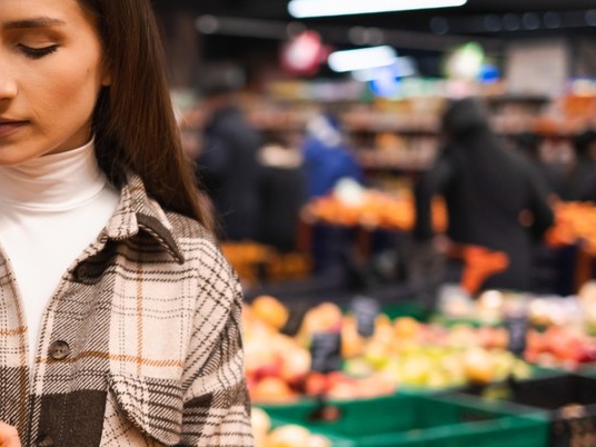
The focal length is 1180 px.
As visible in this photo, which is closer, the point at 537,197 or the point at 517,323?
the point at 517,323

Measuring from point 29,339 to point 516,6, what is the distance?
53.7 feet

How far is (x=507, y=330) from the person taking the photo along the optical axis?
4730mm

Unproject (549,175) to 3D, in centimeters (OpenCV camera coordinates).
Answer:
(231, -45, 1137)

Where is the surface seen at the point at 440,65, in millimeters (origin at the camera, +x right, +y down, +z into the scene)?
(2982, -3351, 25541)

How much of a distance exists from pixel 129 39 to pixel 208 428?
493mm

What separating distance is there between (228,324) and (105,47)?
0.39 m

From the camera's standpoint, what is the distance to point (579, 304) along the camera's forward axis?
19.2 ft

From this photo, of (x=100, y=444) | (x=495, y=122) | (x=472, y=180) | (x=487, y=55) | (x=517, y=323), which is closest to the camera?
(x=100, y=444)

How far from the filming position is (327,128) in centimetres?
1297

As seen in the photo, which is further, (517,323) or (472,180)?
(472,180)

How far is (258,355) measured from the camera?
156 inches

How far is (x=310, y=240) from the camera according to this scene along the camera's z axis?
11.8 m

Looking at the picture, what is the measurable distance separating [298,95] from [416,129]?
3416 millimetres

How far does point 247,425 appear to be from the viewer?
5.07 feet

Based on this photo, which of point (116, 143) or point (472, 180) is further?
point (472, 180)

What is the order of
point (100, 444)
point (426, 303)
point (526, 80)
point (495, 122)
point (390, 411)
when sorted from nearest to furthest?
point (100, 444)
point (390, 411)
point (426, 303)
point (495, 122)
point (526, 80)

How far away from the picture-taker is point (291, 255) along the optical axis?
7325 mm

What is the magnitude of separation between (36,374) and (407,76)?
79.0ft

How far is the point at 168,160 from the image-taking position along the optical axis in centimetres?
158

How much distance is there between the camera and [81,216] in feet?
4.82

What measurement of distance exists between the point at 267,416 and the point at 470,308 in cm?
256

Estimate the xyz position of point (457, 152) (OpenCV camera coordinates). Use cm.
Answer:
(95, -43, 731)
